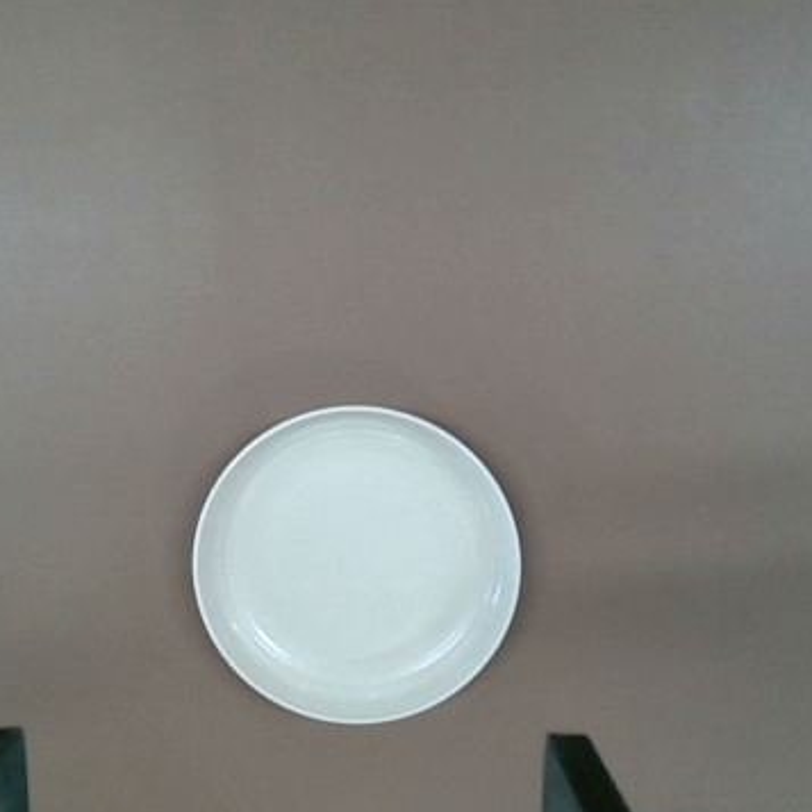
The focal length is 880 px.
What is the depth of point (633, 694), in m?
0.558
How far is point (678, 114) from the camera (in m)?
0.510
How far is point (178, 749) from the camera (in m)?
0.576
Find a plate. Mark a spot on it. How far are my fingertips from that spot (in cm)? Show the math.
Where the fingertips would meet: at (293, 753), depth ~ 16.4 cm
Plate: at (358, 556), depth ~ 54.9 cm
Forward = object depth - fingertip depth = 54.9 - 16.4 = 38.5 cm
Right of the fingertips ~ 1.5 cm
Down from the fingertips ~ 1.7 cm
Distance = sqrt(forward**2 + right**2 + down**2) = sqrt(38.5**2 + 1.5**2 + 1.7**2) = 38.6 cm
